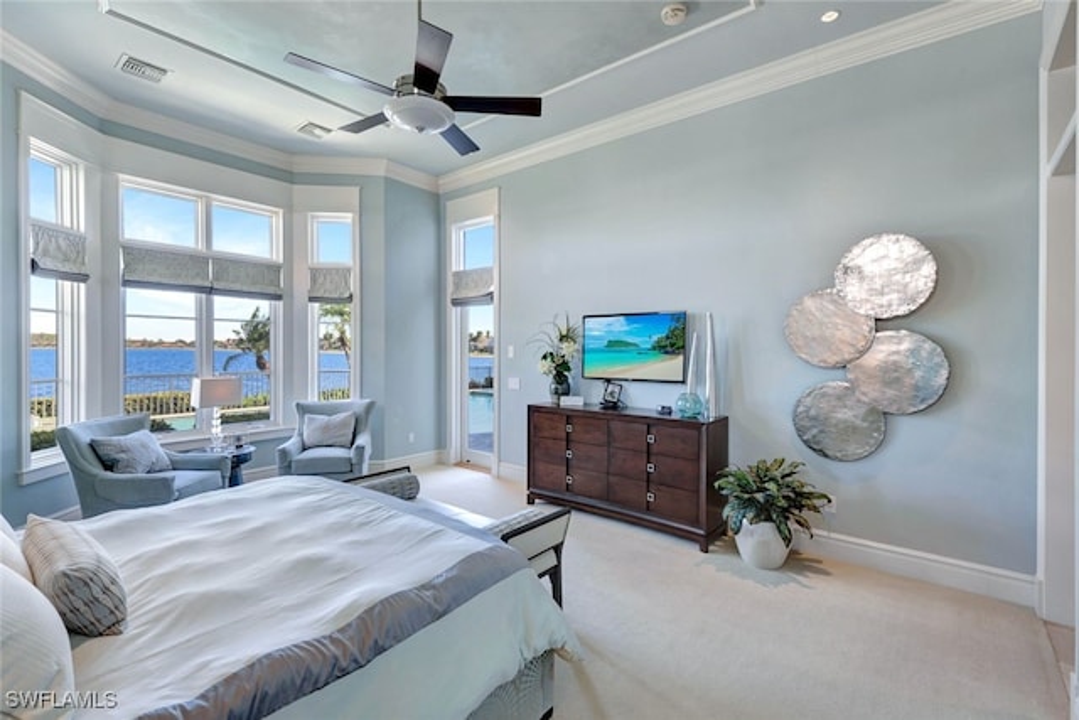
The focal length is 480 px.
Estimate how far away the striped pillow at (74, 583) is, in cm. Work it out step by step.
Edge pixels: (31, 514), (119, 634)
True size ≈ 40.3 cm
Apparent size = √((119 - 31)² + (634 - 514)²) = 149 px
Distance = focal length × true size / apparent size = 480 × 40.3 / 149 = 129.8 cm
